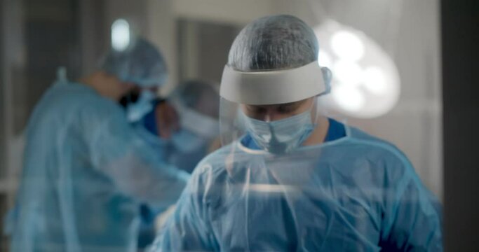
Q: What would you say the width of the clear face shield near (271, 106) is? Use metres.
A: 0.22 metres.
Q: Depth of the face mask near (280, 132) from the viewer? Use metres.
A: 1.66 metres.
